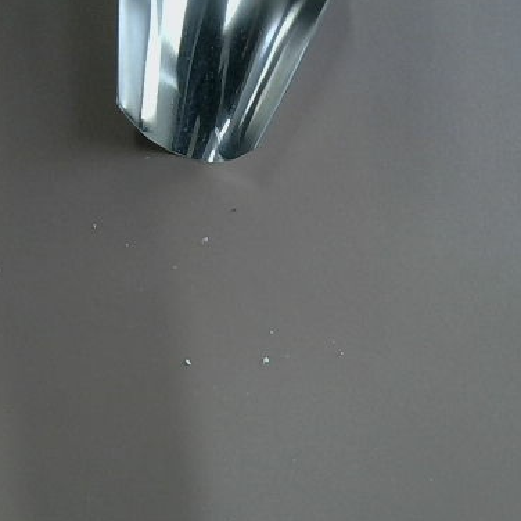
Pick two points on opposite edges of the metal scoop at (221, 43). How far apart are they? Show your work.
Physical span ≈ 8.5 cm
Edges: (120, 42), (307, 44)
Apparent span = √((307 - 120)² + (44 - 42)²) = 187 px
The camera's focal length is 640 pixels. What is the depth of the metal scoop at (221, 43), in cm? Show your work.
Distance = focal length · physical span / apparent span = 640 · 8.5 / 187 = 29.1 cm
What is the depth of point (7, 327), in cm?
32.9
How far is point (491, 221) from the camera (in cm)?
32.1
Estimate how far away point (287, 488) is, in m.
0.332
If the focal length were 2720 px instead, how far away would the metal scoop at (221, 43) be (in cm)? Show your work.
Distance = focal length · physical span / apparent span = 2720 · 8.5 / 187 = 123.6 cm
